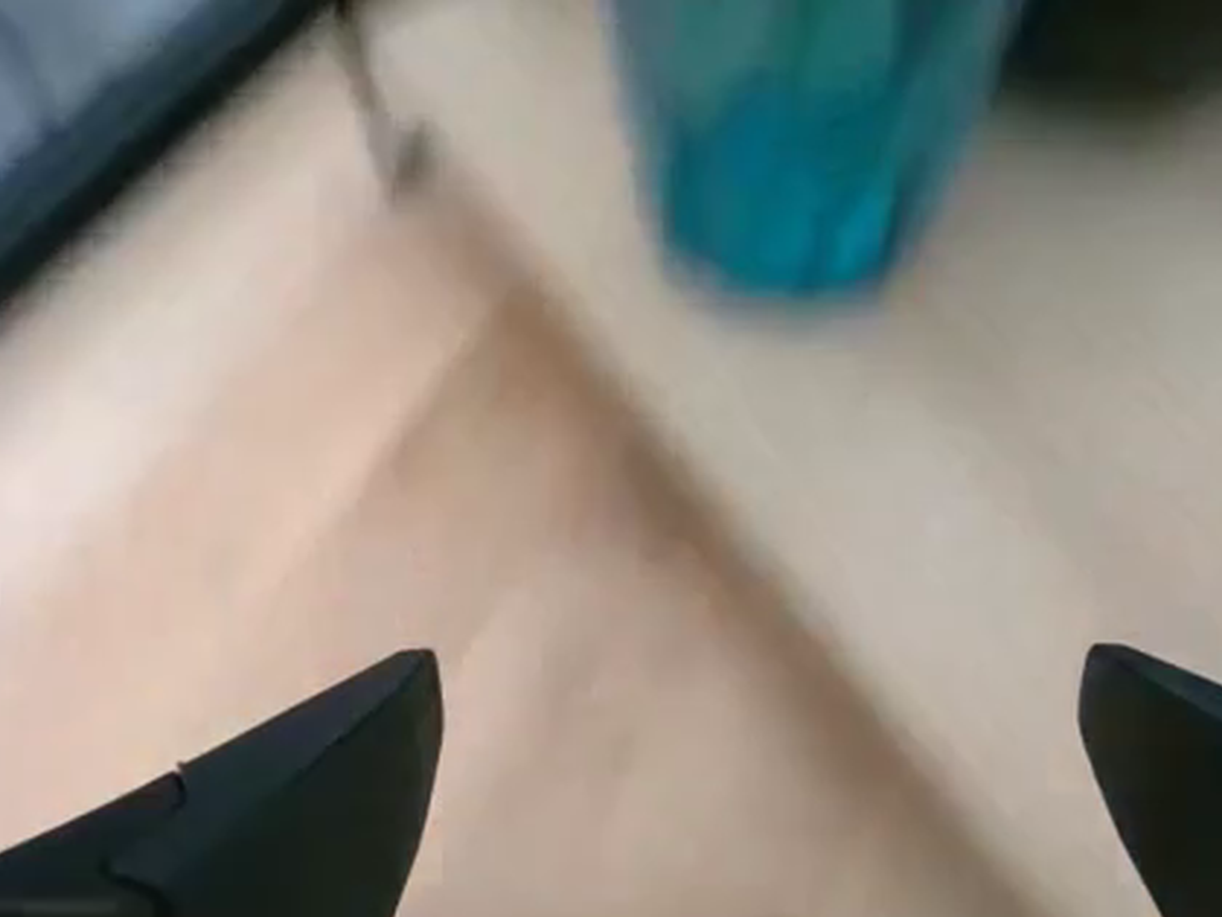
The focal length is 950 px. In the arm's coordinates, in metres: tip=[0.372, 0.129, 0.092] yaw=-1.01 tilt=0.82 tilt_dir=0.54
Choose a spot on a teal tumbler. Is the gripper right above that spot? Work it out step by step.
Teal tumbler: pixel (807, 132)
Going straight down, the gripper lands at: (724, 834)
Gap right in the image ~ 0.011 m
Gap up in the image ~ 0.099 m
Image right, in the arm's axes = (cos(yaw), sin(yaw)) = (cos(-1.01), sin(-1.01)) = (0.532, -0.847)
Image up, in the arm's axes = (-sin(yaw), cos(yaw)) = (0.847, 0.532)
Move = gap right * image right + gap up * image up = 0.011 * (0.532, -0.847) + 0.099 * (0.847, 0.532) = (0.090, 0.043) m
Target = tip + move = (0.372, 0.129) + (0.090, 0.043) = (0.462, 0.172) m
Distance to move = sqrt(0.090**2 + 0.043**2) = 0.100 m
Lined up (within 0.02 m)? 0.100 >= 0.02, so no
